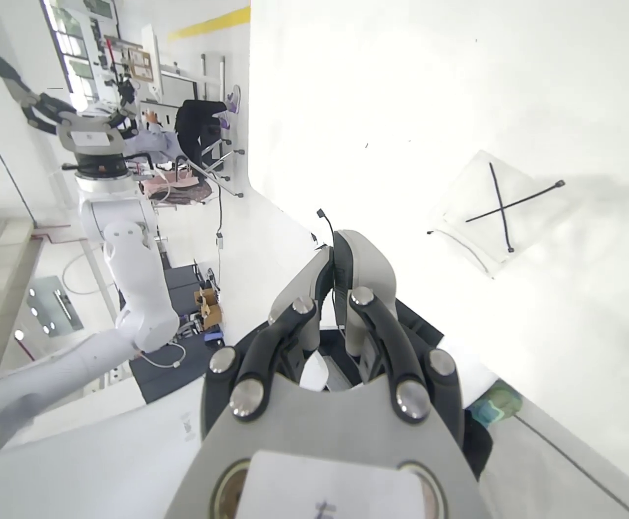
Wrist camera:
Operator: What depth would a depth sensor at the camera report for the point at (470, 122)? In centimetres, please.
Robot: 24.5
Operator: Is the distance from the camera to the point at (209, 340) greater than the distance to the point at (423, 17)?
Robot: yes
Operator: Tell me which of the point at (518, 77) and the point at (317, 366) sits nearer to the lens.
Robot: point at (518, 77)
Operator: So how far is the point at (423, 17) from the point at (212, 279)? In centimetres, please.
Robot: 479.6
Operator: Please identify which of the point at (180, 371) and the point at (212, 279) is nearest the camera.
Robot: point at (180, 371)
